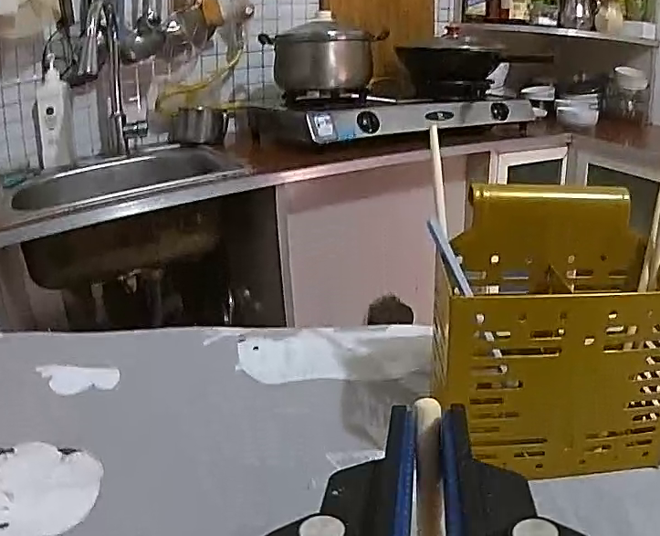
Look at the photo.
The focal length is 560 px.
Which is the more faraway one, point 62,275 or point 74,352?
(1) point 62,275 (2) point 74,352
1
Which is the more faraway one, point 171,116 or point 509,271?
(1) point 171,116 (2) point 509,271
1
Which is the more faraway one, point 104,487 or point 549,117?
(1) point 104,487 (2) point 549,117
2
